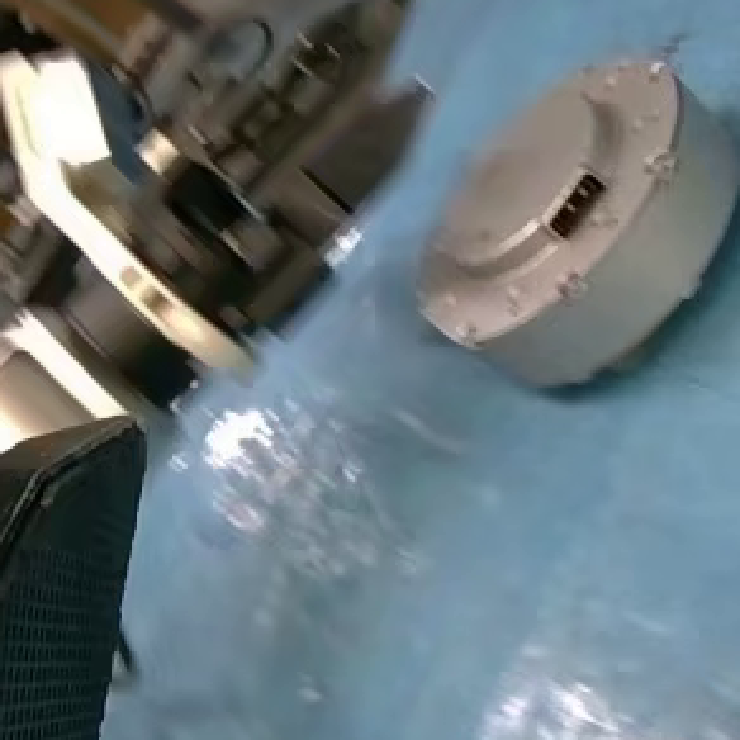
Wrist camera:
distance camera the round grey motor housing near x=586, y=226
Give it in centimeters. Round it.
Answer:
I'd say 24 cm.
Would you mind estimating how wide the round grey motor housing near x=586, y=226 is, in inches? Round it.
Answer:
About 3 in across.
